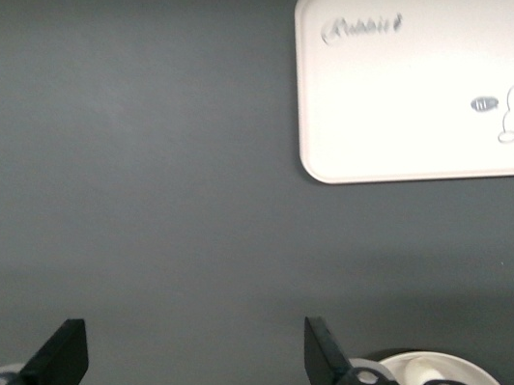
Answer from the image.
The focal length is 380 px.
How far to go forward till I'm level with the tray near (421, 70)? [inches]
10
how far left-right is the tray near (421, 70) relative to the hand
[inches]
9 to the right
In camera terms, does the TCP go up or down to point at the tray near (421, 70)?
up
